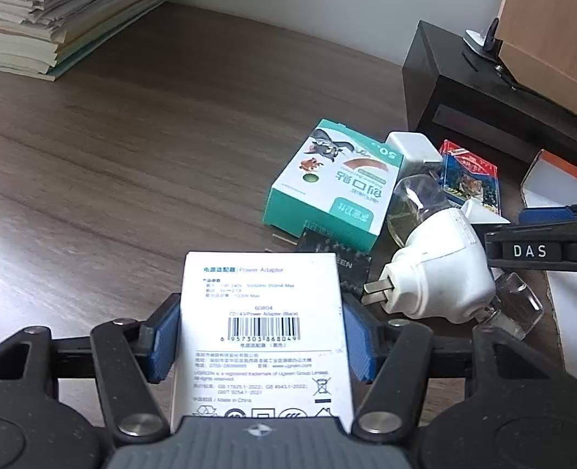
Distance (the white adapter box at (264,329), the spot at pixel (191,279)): 3 cm.
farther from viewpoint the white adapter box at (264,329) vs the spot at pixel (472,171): The spot at pixel (472,171).
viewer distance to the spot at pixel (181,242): 23 cm.
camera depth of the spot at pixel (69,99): 30 cm.
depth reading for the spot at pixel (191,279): 14 cm.
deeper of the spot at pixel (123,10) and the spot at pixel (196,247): The spot at pixel (123,10).
